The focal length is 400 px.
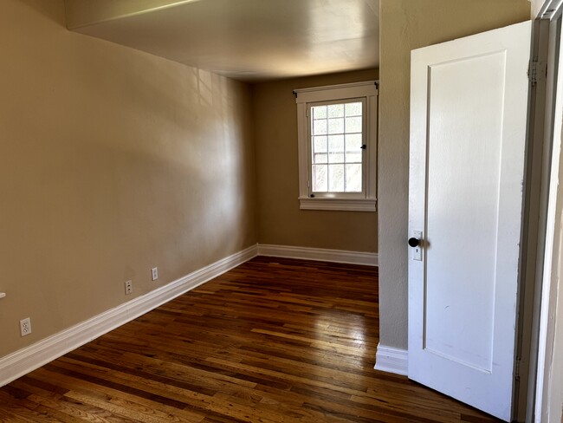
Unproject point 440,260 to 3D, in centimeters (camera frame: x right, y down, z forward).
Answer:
(89, 28, 223)

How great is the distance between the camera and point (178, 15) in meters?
2.69

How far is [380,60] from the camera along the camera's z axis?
7.73 ft

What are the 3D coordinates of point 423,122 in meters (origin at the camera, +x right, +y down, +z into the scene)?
(0.79, -0.49, 2.19)

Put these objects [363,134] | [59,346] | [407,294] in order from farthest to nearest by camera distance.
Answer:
[363,134] > [59,346] > [407,294]

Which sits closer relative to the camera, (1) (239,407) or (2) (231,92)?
(1) (239,407)

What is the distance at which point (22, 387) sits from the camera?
250cm

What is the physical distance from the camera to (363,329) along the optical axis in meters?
3.20

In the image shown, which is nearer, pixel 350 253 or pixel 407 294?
pixel 407 294

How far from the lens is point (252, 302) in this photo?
154 inches

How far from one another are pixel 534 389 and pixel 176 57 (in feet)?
12.5

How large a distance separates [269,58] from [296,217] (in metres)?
2.22

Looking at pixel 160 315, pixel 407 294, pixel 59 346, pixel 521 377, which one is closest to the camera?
pixel 521 377

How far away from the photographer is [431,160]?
219cm

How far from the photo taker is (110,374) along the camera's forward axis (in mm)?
2637

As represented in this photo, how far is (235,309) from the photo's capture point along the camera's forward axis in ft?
12.2

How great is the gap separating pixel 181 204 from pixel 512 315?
320 cm

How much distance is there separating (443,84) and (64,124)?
2590 millimetres

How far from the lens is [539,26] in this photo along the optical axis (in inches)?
70.8

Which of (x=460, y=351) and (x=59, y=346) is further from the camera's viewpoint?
(x=59, y=346)

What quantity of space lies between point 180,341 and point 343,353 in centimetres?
126

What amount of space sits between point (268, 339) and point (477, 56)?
2.34 metres

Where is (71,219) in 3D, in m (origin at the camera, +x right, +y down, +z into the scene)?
(-1.58, 0.06, 2.99)
